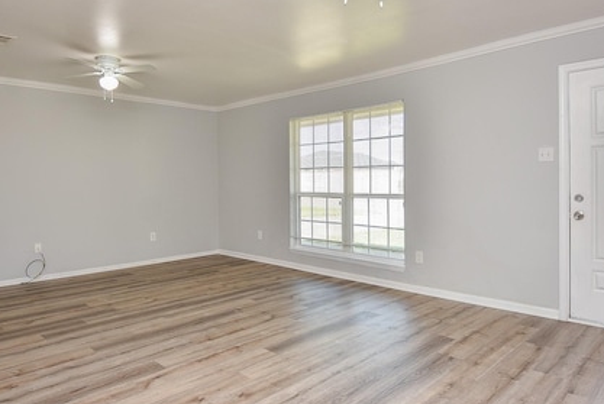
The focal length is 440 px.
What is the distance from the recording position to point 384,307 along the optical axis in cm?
415

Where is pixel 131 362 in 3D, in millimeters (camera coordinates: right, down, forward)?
(-1144, 1073, 2953)

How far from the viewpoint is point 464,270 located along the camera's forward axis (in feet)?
14.1

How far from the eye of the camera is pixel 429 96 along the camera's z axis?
4511 mm

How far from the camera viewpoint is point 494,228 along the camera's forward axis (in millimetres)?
4083

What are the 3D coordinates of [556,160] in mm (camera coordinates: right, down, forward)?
(2154, -359, 3675)

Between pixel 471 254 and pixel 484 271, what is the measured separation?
198 millimetres

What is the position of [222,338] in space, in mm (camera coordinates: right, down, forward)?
(-615, 1047, 3400)

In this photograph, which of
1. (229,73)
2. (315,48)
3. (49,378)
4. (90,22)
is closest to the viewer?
(49,378)

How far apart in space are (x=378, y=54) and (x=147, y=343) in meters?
3.31

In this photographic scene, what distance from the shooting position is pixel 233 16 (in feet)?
10.5

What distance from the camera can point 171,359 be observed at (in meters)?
2.99

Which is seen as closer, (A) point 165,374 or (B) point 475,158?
(A) point 165,374

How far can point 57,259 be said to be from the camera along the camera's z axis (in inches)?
217

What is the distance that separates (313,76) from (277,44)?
1281mm

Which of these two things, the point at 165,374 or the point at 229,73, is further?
the point at 229,73

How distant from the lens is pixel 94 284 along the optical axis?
519 centimetres

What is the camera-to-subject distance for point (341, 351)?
311cm

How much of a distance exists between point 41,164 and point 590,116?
19.2 feet

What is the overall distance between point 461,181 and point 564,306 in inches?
54.6

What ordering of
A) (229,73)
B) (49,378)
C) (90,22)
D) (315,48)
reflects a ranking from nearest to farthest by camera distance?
1. (49,378)
2. (90,22)
3. (315,48)
4. (229,73)

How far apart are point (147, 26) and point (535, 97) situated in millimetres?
3320

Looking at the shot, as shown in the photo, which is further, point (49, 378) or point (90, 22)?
point (90, 22)
